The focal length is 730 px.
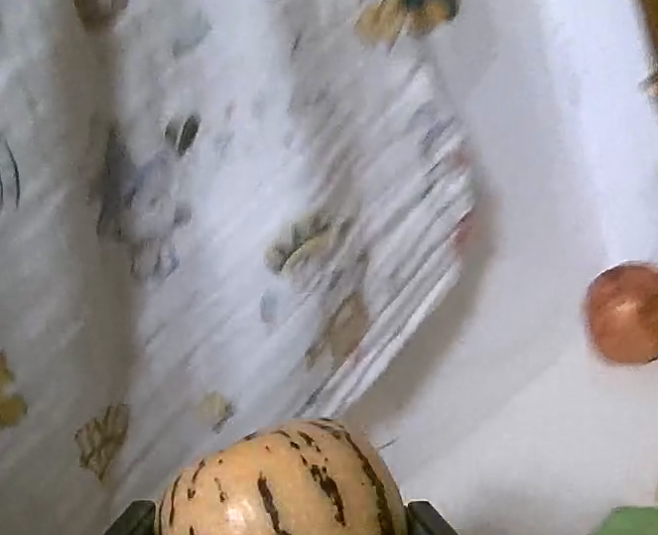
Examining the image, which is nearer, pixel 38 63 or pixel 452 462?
pixel 38 63

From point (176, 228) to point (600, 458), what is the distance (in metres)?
0.252

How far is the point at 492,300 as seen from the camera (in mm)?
449

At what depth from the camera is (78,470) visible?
0.286m

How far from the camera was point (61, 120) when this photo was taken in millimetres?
271

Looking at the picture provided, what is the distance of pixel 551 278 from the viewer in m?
0.477

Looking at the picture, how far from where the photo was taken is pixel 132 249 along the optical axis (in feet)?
1.012

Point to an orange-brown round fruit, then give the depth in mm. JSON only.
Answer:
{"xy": [632, 313], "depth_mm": 427}

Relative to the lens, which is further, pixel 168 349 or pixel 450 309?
pixel 450 309

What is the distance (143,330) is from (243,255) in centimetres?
5.4

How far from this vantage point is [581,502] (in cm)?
34.9

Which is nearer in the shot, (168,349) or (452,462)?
(168,349)

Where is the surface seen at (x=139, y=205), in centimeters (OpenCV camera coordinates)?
(-8.1, -2.7, 31.1)

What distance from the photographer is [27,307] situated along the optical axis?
266 millimetres

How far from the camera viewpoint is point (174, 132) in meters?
0.318

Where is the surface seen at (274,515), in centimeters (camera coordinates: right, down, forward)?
(-0.9, 4.3, 12.3)

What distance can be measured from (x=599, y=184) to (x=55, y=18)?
378mm

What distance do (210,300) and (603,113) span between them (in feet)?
1.006
